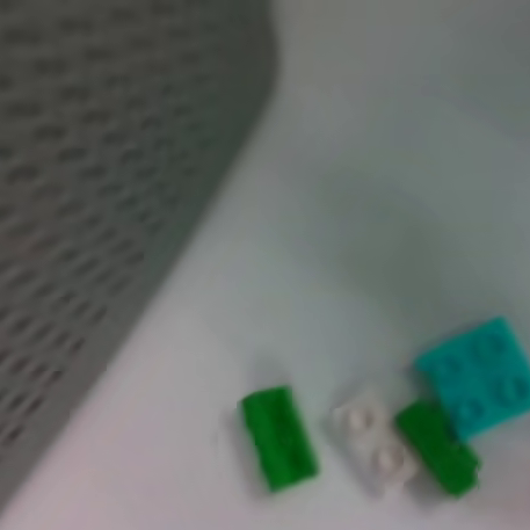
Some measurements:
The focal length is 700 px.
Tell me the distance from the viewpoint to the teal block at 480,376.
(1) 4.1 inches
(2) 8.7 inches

(2)

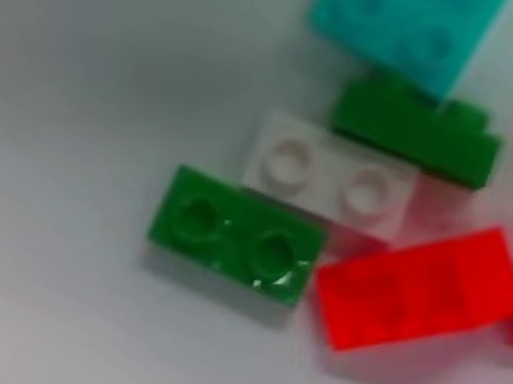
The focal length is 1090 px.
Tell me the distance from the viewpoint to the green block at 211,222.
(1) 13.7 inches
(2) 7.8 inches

(2)

